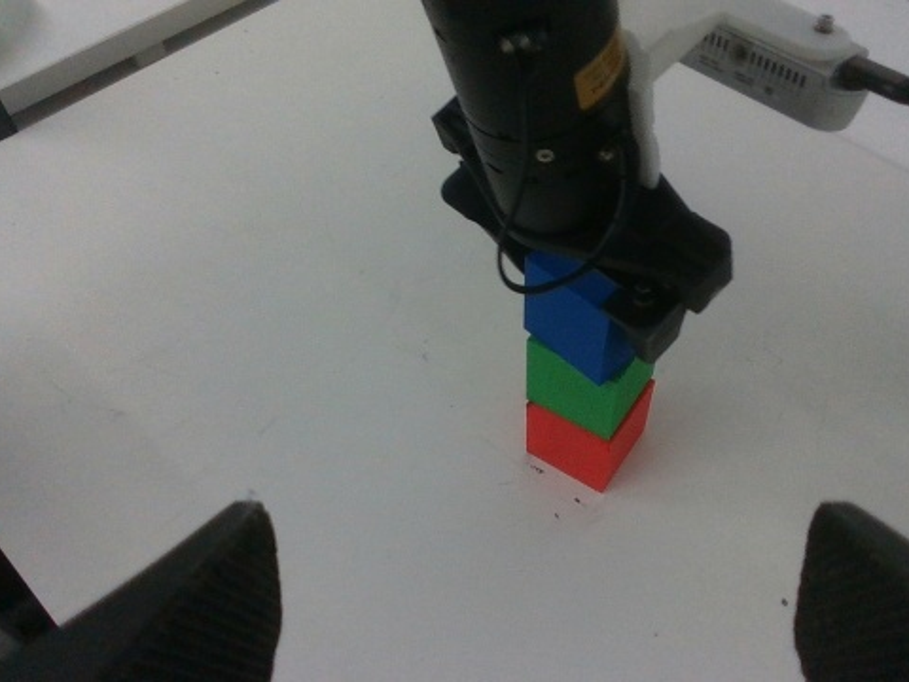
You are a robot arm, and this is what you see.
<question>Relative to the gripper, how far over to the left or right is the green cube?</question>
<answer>Right: 42 mm.</answer>
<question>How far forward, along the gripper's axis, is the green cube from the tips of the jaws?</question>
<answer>278 mm.</answer>
